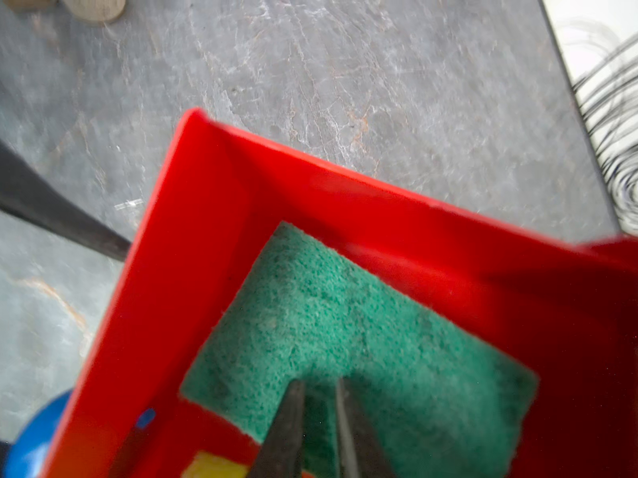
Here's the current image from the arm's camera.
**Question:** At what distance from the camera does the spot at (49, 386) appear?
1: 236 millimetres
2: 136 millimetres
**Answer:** 1

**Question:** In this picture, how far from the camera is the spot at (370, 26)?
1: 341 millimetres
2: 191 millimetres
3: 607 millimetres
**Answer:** 1

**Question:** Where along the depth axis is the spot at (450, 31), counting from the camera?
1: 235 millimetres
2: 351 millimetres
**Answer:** 2

